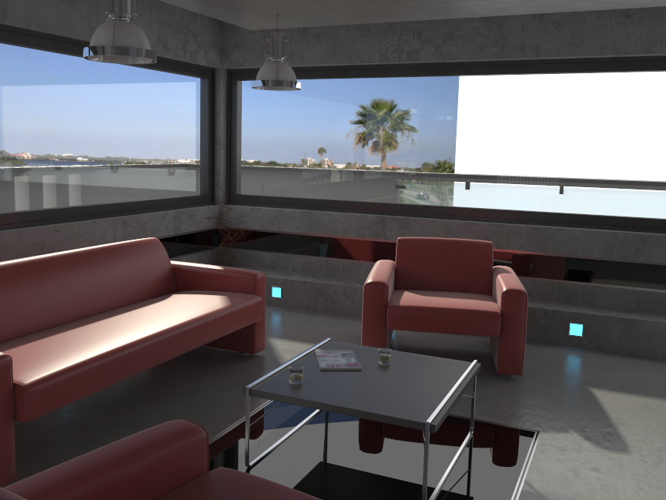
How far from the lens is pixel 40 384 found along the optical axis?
320 centimetres

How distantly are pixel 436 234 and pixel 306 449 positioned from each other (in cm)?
335

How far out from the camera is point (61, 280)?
439cm

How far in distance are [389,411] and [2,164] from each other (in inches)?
142

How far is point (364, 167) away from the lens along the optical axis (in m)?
7.04

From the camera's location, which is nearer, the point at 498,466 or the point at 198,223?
the point at 498,466

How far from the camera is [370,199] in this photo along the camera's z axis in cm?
706

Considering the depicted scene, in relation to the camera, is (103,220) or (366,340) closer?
(366,340)

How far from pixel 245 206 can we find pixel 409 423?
4713 millimetres

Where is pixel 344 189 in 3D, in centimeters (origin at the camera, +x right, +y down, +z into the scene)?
(12, -64, 716)

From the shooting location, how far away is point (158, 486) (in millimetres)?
2192

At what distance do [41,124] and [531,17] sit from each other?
4.27 metres

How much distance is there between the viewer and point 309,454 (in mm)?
3678

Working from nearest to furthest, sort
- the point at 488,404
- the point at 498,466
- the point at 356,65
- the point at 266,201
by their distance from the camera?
the point at 498,466
the point at 488,404
the point at 356,65
the point at 266,201

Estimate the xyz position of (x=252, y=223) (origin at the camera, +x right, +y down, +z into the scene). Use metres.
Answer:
(-0.88, -0.30, 7.44)

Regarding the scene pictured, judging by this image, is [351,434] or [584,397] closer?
[351,434]

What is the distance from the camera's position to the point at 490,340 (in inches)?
222

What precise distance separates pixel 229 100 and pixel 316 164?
1254 millimetres

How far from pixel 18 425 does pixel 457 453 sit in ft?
8.17

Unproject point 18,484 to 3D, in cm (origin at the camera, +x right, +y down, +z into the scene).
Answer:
(-88, 66, 190)

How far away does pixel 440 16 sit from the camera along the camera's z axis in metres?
5.19

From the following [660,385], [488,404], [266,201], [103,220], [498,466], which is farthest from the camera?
[266,201]

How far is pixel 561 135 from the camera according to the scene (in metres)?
6.25
